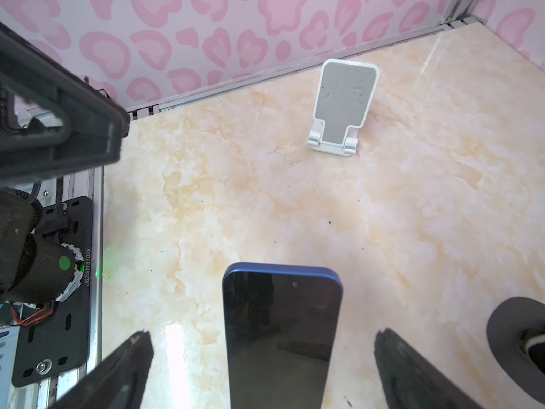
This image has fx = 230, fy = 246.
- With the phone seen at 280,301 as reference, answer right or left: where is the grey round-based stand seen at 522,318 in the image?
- right
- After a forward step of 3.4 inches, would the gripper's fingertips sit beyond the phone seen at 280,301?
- yes
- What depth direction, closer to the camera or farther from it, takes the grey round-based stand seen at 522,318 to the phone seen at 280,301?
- closer
